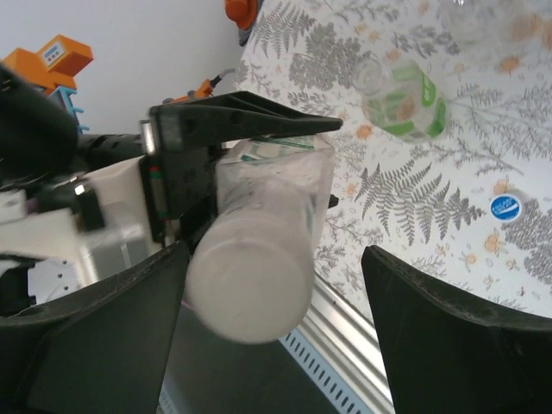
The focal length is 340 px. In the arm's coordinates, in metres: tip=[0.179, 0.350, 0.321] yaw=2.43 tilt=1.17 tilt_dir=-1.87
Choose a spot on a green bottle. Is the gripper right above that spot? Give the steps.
Green bottle: pixel (404, 103)
Spot straight below the gripper: (469, 251)
Offset right in the picture: about -0.015 m
Offset up in the picture: about 0.136 m
Picture right, in the arm's axes = (cos(yaw), sin(yaw)) = (cos(2.43), sin(2.43)) = (-0.757, 0.653)
Picture up, in the arm's axes = (-sin(yaw), cos(yaw)) = (-0.653, -0.757)
Move = offset right * picture right + offset up * picture up = -0.015 * (-0.757, 0.653) + 0.136 * (-0.653, -0.757) = (-0.077, -0.113) m
New position = tip + move = (0.179, 0.350) + (-0.077, -0.113) = (0.102, 0.237) m
Distance to move = sqrt((-0.077)^2 + (-0.113)^2) = 0.137 m
Lined up (within 0.02 m)? 0.137 >= 0.02, so no
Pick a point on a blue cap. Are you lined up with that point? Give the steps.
Blue cap: pixel (504, 208)
Spot straight below the gripper: (469, 251)
Offset right in the picture: about 0.037 m
Offset up in the picture: about 0.044 m
Picture right, in the arm's axes = (cos(yaw), sin(yaw)) = (cos(2.43), sin(2.43)) = (-0.757, 0.653)
Picture up, in the arm's axes = (-sin(yaw), cos(yaw)) = (-0.653, -0.757)
Move = offset right * picture right + offset up * picture up = 0.037 * (-0.757, 0.653) + 0.044 * (-0.653, -0.757) = (-0.057, -0.009) m
New position = tip + move = (0.179, 0.350) + (-0.057, -0.009) = (0.122, 0.341) m
Distance to move = sqrt((-0.057)^2 + (-0.009)^2) = 0.058 m
Lined up (within 0.02 m)? 0.058 >= 0.02, so no
